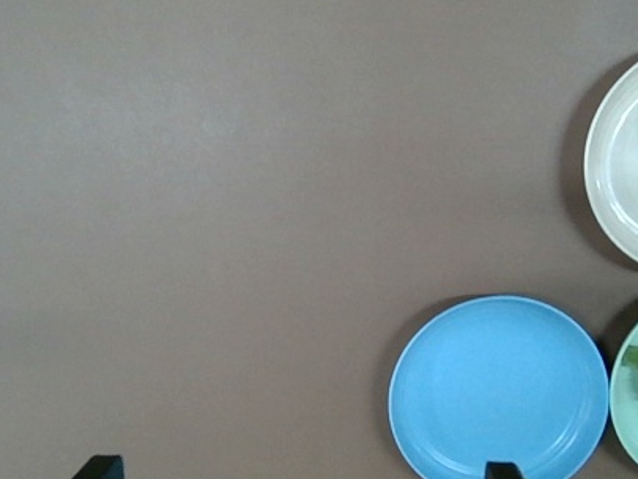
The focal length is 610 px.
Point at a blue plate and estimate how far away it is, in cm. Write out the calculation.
Position in the image: (501, 378)
Opposite edges: (389, 399), (607, 399)
Size in the image = 607 − 389 = 218 px
Physical size ≈ 19.6 cm
Distance = focal length × physical size / size in the image = 610 × 19.6 / 218 = 54.8 cm
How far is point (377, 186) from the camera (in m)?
0.543
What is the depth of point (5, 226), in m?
0.559
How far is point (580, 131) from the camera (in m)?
0.530
